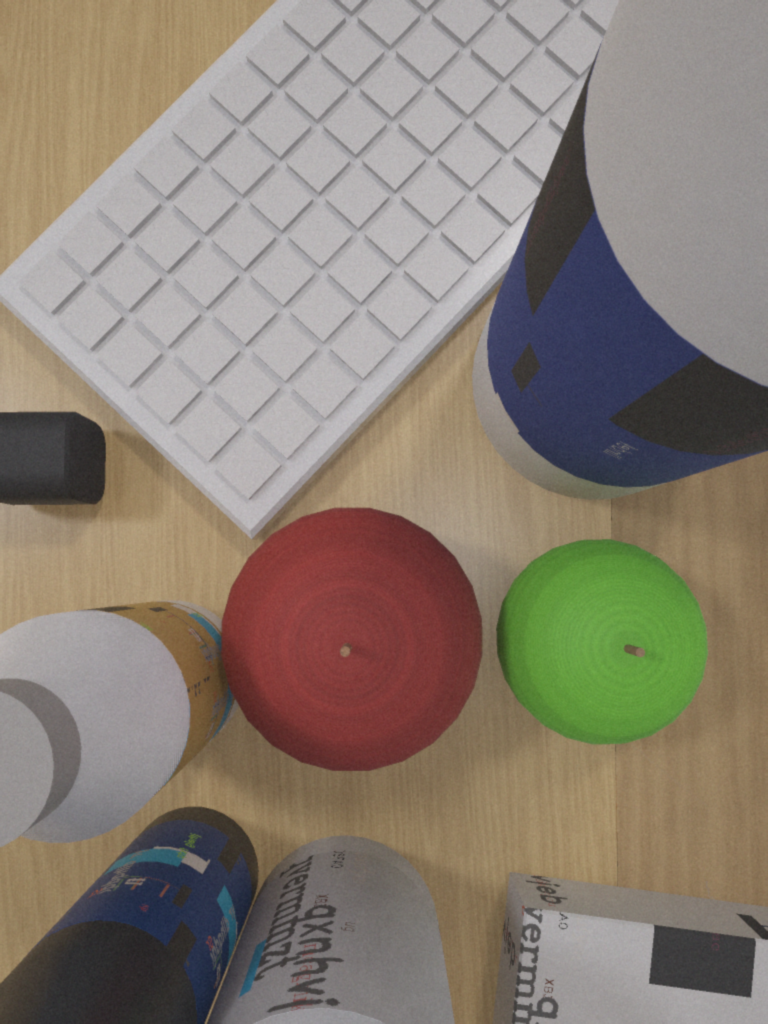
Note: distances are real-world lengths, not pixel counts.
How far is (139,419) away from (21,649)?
113 millimetres

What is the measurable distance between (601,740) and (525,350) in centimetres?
11.8

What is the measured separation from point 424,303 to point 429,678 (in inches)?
5.18

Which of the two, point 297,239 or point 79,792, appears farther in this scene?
point 297,239

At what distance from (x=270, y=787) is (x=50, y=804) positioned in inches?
5.22

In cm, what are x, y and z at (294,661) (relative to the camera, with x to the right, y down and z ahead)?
(-2.4, 3.9, 20.0)

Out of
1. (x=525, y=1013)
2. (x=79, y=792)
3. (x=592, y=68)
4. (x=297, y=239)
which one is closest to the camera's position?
(x=592, y=68)

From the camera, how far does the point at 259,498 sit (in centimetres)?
26.1

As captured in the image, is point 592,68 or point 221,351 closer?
point 592,68

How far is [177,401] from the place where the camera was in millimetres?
260

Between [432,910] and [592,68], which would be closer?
[592,68]

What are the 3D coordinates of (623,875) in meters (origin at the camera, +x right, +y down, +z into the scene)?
(0.083, 0.127, 0.264)

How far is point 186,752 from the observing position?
197 mm

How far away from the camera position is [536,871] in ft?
0.87

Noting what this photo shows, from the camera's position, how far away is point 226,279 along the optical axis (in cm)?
26.4

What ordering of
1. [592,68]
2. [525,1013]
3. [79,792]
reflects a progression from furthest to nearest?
1. [525,1013]
2. [79,792]
3. [592,68]

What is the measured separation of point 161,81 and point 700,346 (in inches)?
10.07

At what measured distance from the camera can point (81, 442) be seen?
0.830 feet

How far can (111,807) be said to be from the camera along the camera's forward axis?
17.0 centimetres

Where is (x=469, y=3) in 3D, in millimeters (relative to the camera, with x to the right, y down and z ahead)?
(31, -183, 272)

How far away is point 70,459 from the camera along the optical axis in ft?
0.80

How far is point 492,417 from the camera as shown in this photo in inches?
10.04

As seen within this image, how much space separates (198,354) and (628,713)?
18.0 cm
